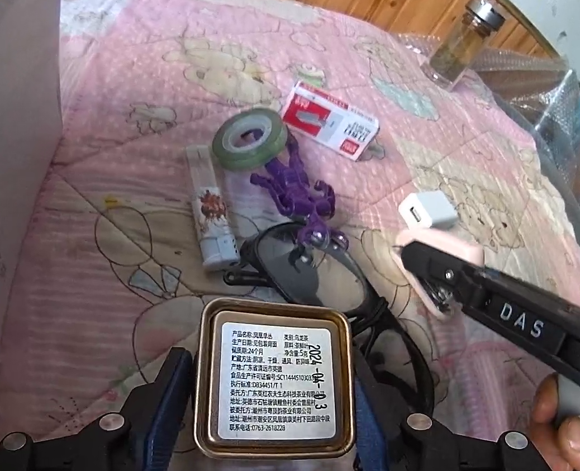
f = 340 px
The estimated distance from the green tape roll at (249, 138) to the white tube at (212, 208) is 2 inches.
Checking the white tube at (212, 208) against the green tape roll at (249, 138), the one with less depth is the white tube.
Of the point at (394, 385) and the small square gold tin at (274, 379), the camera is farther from the point at (394, 385).
